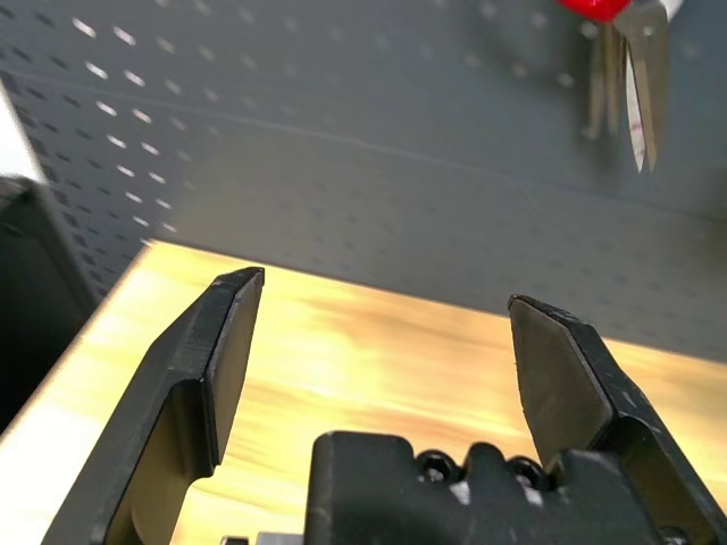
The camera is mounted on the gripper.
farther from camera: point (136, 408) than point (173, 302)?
no
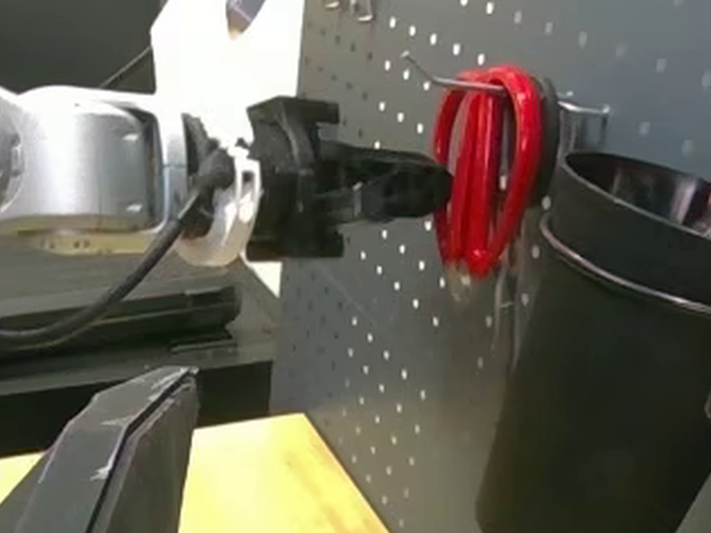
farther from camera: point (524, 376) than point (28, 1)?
no
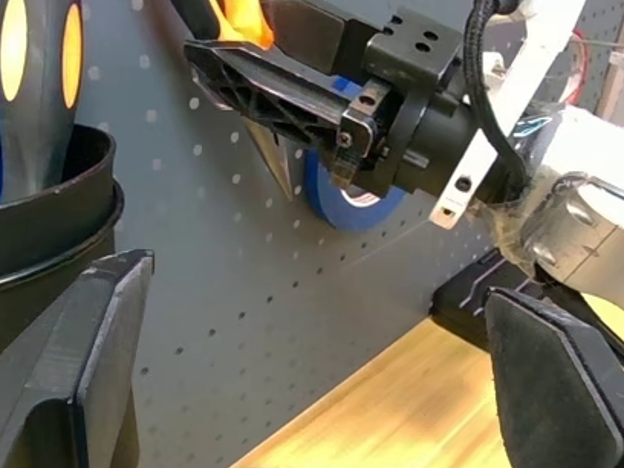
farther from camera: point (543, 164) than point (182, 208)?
no
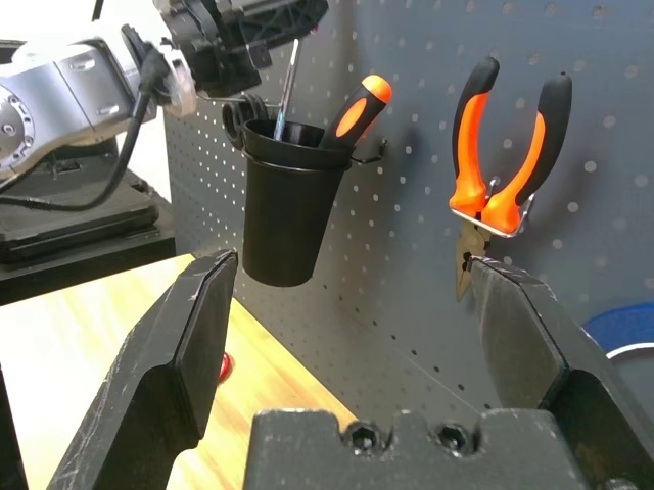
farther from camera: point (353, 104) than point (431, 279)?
no
